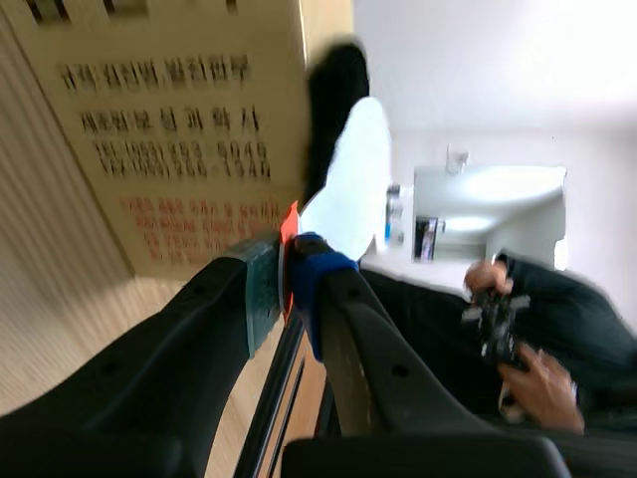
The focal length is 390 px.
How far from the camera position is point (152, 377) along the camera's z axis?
0.210 feet

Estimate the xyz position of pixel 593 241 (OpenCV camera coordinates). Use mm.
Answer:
(1535, 28, 2198)

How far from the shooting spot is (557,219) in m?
2.319

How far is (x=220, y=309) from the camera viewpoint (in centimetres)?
8.5

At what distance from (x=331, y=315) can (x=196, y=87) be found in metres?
0.089

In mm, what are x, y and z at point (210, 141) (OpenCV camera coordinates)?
(-41, -34, 139)

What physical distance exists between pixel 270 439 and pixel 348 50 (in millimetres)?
370

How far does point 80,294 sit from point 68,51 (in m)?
0.098

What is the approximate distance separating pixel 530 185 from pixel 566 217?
0.944 feet

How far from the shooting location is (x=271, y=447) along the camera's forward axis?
15.40 inches

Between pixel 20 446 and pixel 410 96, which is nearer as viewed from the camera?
pixel 20 446

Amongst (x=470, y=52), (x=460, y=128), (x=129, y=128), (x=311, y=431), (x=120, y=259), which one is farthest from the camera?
(x=460, y=128)

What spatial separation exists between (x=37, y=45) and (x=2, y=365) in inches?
4.44

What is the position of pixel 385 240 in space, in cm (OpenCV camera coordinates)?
(39.4, 2.5, 253.4)

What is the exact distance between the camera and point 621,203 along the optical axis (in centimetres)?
216.6

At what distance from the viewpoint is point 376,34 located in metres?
1.582

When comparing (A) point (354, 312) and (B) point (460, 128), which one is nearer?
(A) point (354, 312)

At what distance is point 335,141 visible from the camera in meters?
0.135

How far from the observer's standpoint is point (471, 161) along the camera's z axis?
2.421 m

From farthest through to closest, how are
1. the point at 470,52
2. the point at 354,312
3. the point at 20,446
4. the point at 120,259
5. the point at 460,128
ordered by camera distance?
1. the point at 460,128
2. the point at 470,52
3. the point at 120,259
4. the point at 354,312
5. the point at 20,446

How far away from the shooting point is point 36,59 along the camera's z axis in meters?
0.135

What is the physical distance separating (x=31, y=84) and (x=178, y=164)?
0.059m

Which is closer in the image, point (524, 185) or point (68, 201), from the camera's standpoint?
point (68, 201)
